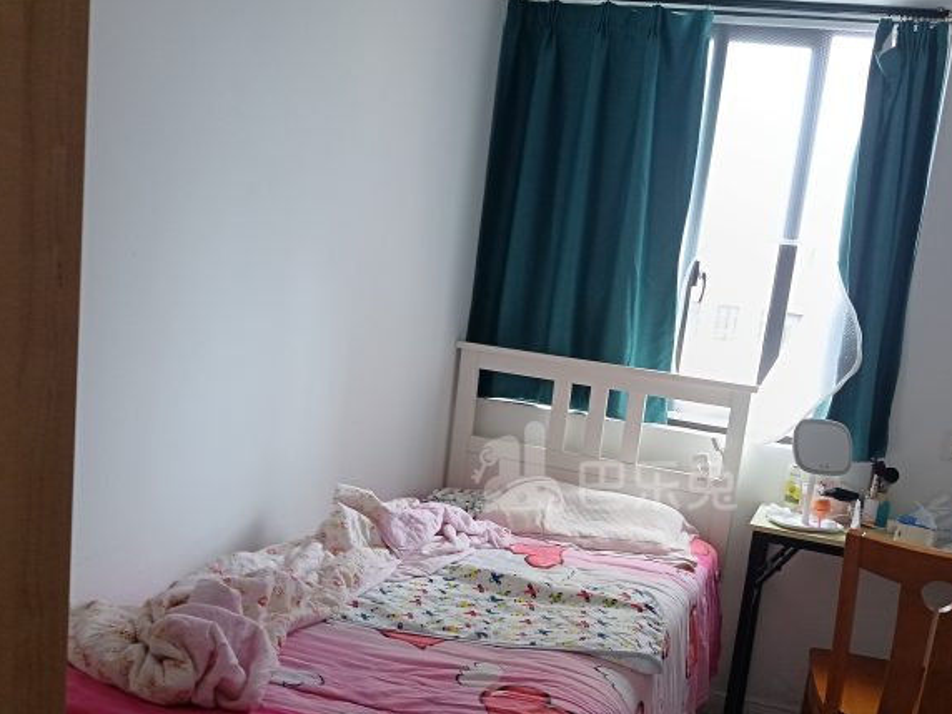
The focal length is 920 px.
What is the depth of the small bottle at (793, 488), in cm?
290.2
